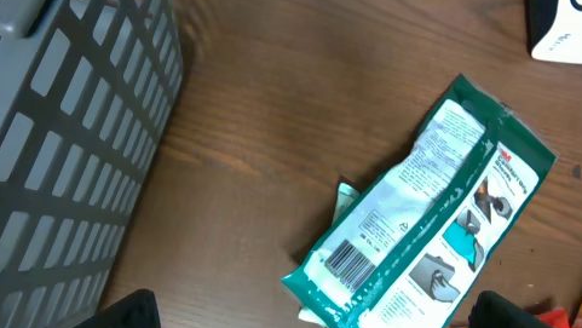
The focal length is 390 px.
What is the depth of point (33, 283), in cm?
19.0
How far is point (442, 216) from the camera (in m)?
0.359
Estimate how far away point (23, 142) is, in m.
0.150
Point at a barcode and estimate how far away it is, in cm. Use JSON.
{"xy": [350, 265], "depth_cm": 33.8}
